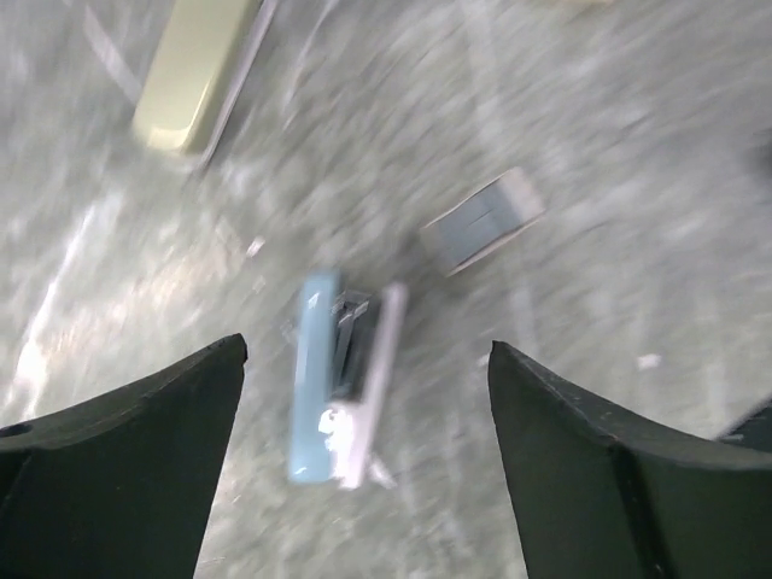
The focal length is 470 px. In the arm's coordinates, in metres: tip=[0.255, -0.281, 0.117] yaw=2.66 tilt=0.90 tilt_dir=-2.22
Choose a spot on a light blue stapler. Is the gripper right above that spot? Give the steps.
Light blue stapler: pixel (328, 384)
Where the gripper would land: (338, 329)
Gap right in the picture ~ -0.004 m
Gap up in the picture ~ -0.026 m
Picture right, in the arm's axes = (cos(yaw), sin(yaw)) = (cos(2.66), sin(2.66)) = (-0.886, 0.463)
Picture up, in the arm's axes = (-sin(yaw), cos(yaw)) = (-0.463, -0.886)
Move = gap right * picture right + gap up * picture up = -0.004 * (-0.886, 0.463) + (-0.026) * (-0.463, -0.886) = (0.016, 0.021) m
Target = tip + move = (0.255, -0.281) + (0.016, 0.021) = (0.271, -0.260) m
Length of the move = sqrt(0.016**2 + 0.021**2) = 0.026 m
Lined up (within 0.02 m)? 0.026 >= 0.02, so no
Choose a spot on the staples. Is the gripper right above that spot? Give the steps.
Staples: pixel (483, 220)
Where the gripper would land: (338, 329)
Gap right in the picture ~ 0.081 m
Gap up in the picture ~ 0.059 m
Picture right, in the arm's axes = (cos(yaw), sin(yaw)) = (cos(2.66), sin(2.66)) = (-0.886, 0.463)
Picture up, in the arm's axes = (-sin(yaw), cos(yaw)) = (-0.463, -0.886)
Move = gap right * picture right + gap up * picture up = 0.081 * (-0.886, 0.463) + 0.059 * (-0.463, -0.886) = (-0.099, -0.015) m
Target = tip + move = (0.255, -0.281) + (-0.099, -0.015) = (0.156, -0.296) m
Length of the move = sqrt((-0.099)**2 + (-0.015)**2) = 0.100 m
Lined up (within 0.02 m)? 0.100 >= 0.02, so no
